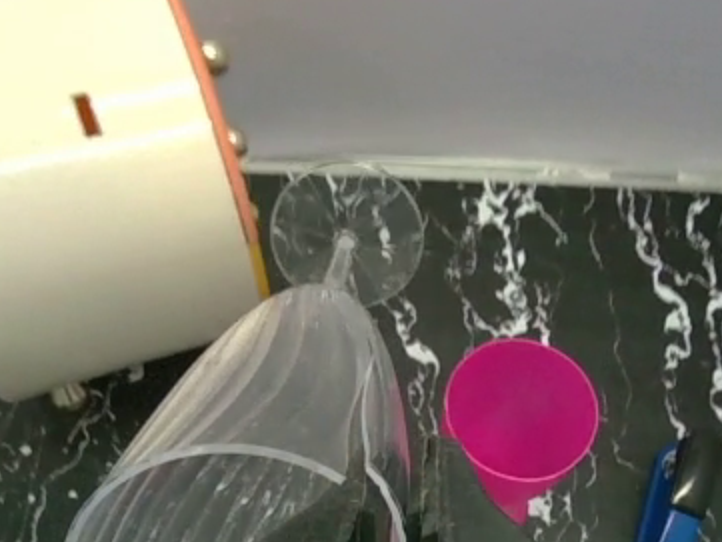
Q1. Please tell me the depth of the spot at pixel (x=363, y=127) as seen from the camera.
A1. Maybe 27.8 in.

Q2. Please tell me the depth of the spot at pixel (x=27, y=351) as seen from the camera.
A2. Maybe 17.8 in.

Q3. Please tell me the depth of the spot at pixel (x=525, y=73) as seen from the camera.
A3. Maybe 25.8 in.

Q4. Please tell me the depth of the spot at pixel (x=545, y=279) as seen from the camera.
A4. Maybe 25.7 in.

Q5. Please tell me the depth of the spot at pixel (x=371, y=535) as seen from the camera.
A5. Maybe 3.8 in.

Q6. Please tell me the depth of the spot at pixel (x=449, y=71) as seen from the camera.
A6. Maybe 25.8 in.

